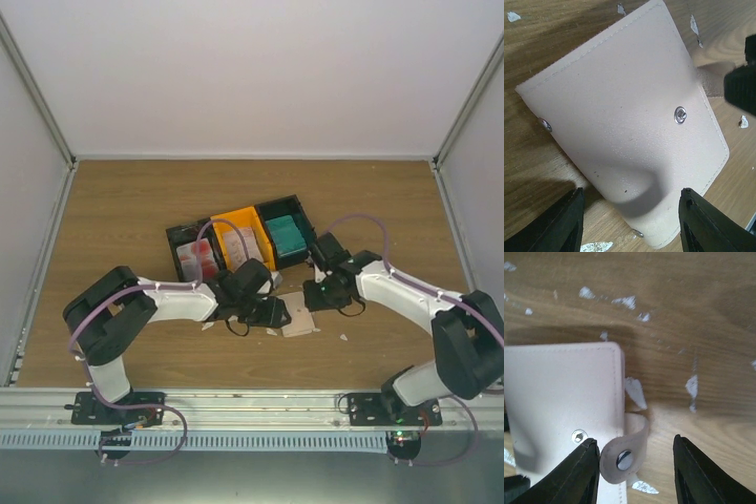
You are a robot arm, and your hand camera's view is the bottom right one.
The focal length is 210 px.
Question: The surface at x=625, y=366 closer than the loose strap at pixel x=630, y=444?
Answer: No.

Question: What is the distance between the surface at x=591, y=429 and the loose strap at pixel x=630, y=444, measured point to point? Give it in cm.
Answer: 3.0 centimeters.

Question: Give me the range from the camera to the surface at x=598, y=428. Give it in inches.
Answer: 4.5 inches.

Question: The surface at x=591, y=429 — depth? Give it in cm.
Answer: 11.5 centimeters.

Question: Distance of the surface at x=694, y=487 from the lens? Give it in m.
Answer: 0.062 meters.

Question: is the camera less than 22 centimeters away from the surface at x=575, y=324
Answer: Yes.

